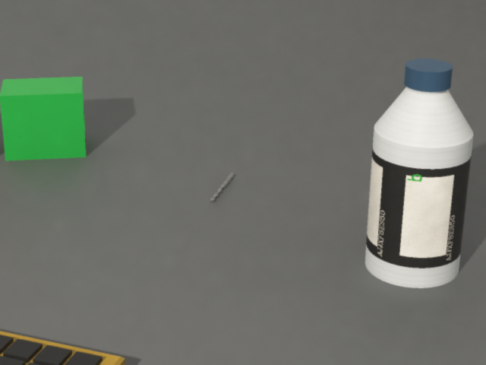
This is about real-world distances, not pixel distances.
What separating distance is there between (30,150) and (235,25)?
1.616 feet

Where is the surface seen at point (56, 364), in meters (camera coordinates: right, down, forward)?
(-0.103, 0.101, 0.560)

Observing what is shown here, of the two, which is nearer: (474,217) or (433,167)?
(433,167)

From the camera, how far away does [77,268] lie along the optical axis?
699mm

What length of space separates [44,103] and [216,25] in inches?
18.88

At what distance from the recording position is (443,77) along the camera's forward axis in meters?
0.640

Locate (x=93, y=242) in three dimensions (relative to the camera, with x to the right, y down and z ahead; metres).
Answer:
(-0.109, 0.043, 0.735)

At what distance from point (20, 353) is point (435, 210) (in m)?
0.276

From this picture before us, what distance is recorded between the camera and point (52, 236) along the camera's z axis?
2.435 ft

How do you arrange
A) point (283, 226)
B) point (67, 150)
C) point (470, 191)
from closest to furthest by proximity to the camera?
1. point (283, 226)
2. point (470, 191)
3. point (67, 150)

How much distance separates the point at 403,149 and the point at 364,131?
31.0 centimetres

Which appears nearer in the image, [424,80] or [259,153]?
[424,80]

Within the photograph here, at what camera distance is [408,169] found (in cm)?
64.7

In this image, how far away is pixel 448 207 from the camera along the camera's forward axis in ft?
2.161

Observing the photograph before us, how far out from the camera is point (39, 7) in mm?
1378

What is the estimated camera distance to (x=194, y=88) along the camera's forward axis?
41.85 inches

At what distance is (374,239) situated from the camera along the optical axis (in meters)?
0.684

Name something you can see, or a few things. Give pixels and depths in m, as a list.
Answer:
- bottle (419, 182): 0.648 m
